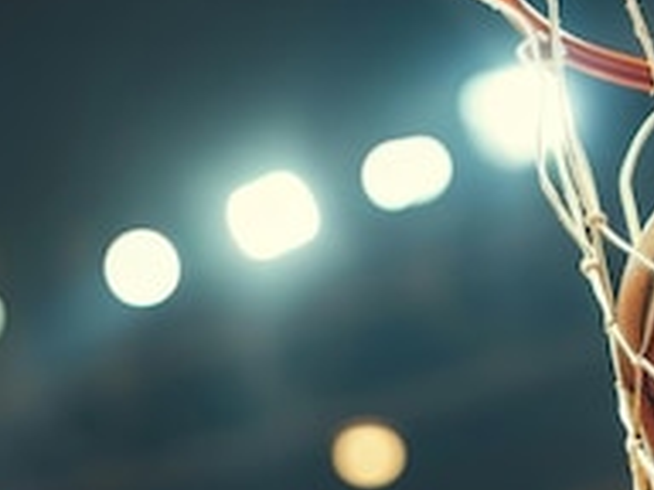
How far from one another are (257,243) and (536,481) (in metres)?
0.59

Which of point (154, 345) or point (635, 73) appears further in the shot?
point (154, 345)

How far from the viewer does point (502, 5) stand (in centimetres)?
192

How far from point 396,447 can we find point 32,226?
678 millimetres

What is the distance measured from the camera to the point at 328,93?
4.18m

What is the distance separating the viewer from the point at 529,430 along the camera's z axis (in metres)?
4.18

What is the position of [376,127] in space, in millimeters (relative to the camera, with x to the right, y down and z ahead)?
(80, -191, 4190)

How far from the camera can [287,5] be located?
4.16 metres

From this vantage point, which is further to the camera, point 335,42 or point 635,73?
point 335,42

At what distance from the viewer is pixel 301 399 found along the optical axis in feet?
13.6

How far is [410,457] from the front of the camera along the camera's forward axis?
164 inches

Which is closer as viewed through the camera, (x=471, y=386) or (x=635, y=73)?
(x=635, y=73)

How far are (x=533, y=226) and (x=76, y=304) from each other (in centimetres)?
76

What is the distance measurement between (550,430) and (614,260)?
40 cm

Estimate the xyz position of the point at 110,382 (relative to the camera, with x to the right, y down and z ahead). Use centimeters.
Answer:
(-34, 22, 412)

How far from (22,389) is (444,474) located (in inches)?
27.0

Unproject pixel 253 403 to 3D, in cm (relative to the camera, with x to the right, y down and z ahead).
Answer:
(-12, 25, 414)

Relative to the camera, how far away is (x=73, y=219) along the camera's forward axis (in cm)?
413

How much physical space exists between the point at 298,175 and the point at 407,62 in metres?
0.26

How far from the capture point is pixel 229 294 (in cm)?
416

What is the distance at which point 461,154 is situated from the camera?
13.8 ft
